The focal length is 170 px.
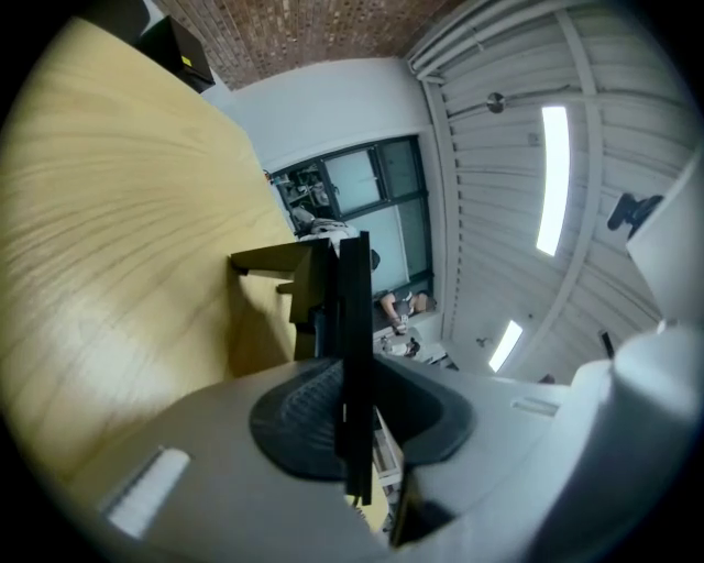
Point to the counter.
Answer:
[122,219]

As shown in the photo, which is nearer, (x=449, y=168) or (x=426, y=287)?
(x=449, y=168)

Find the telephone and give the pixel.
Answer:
[354,331]

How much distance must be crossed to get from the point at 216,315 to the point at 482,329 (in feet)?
11.759

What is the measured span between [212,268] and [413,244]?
3.018 m

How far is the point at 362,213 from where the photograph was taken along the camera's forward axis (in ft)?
7.561

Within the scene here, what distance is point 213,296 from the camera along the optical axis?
9.8 centimetres

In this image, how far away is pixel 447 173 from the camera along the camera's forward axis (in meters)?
1.935

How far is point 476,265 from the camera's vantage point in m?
2.253

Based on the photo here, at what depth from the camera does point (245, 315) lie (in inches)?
5.05

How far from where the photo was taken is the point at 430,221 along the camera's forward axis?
102.78 inches

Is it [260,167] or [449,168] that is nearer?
[260,167]

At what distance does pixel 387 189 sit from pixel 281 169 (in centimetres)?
146.4

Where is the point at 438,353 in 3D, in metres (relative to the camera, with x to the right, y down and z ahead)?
(2.570, 2.340, 4.380)

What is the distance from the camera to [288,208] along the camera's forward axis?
6.490 ft

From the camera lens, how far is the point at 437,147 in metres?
1.799

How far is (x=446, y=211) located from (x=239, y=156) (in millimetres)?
2705

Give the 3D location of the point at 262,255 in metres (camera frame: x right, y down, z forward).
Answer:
(-0.071, -0.016, 0.120)

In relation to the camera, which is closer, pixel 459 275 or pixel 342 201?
pixel 342 201
